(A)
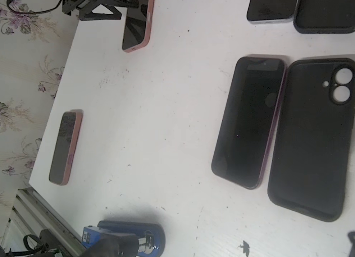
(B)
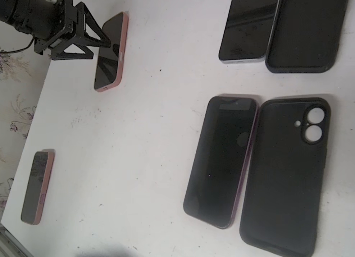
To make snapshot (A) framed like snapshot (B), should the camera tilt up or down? Up
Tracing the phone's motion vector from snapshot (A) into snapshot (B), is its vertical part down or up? Down
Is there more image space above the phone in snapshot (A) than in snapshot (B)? No
